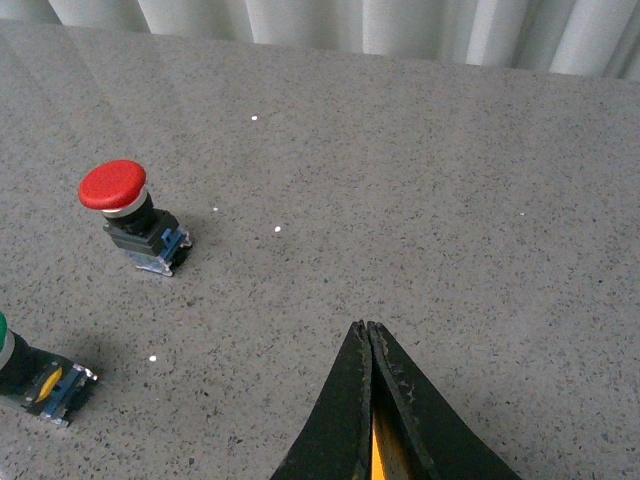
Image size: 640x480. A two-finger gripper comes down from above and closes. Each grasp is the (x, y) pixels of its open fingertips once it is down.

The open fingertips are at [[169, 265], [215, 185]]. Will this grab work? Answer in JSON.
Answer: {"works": false, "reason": "misses"}

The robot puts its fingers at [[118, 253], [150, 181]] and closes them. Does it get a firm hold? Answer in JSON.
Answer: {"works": true}

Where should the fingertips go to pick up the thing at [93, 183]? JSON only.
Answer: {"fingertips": [[87, 241], [177, 190]]}

